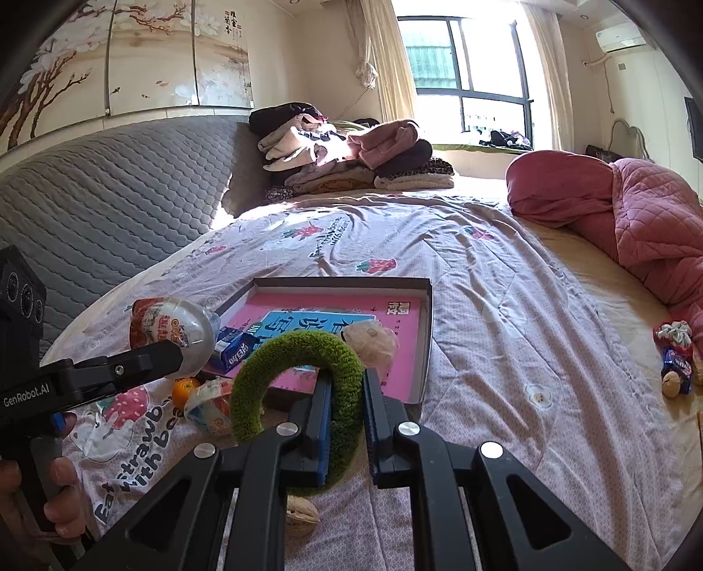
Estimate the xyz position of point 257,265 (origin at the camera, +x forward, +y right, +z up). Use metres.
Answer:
(0.574, -0.204, 0.094)

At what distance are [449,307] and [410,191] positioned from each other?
930 millimetres

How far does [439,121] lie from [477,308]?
11.071 feet

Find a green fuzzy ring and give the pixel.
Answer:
(298,382)

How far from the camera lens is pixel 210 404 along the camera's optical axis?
0.195 metres

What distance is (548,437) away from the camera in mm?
167

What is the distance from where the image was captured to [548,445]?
16.2cm

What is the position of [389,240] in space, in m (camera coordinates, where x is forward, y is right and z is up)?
(0.588, 0.092, 0.150)

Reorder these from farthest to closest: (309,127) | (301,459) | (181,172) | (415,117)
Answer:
(415,117) > (309,127) > (181,172) > (301,459)

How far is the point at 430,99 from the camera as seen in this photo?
249.1 cm

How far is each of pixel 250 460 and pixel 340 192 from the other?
1.327 metres

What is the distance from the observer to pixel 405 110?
2.020 metres

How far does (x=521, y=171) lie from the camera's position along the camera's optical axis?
25.23 inches

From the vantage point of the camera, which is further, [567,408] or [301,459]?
[567,408]

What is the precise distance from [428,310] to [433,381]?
10.6cm

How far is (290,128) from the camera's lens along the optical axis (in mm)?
1159

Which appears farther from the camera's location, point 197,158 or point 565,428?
point 197,158

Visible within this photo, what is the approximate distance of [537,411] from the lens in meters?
0.188
